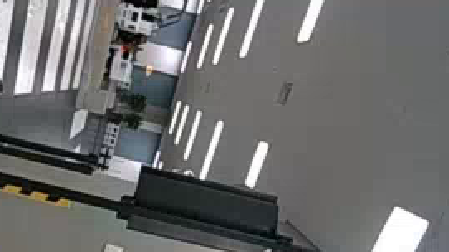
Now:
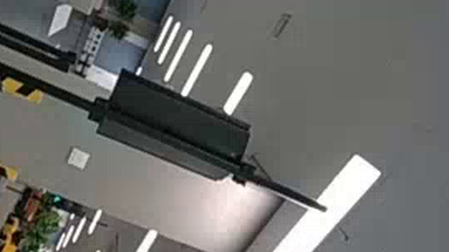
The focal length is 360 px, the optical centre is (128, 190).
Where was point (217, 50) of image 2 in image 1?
[229, 125]
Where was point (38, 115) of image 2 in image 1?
[69, 217]
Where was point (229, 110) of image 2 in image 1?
[252, 181]
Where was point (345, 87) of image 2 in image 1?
[364, 141]
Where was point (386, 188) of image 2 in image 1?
[441, 237]
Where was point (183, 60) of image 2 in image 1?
[197, 138]
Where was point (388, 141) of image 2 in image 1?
[426, 189]
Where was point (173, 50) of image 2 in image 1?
[186, 131]
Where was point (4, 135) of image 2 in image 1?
[38, 241]
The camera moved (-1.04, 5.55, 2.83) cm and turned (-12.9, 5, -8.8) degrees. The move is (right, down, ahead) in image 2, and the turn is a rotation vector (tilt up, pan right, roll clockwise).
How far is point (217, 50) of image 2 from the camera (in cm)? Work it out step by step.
Match in image 1: (229, 125)
Lens distortion: small
Corrected for the turn = (229, 125) rotated by (12.9, -5, 8.8) degrees = (217, 54)
Disparity in y = 54 - 50 = 4 px, too small to triangulate
Estimated depth ~ 551.4 cm
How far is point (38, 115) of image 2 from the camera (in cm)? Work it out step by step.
Match in image 1: (69, 217)
Lens distortion: small
Corrected for the turn = (69, 217) rotated by (12.9, -5, 8.8) degrees = (38, 123)
Disparity in y = 123 - 115 = 8 px, too small to triangulate
Estimated depth ~ 231.9 cm
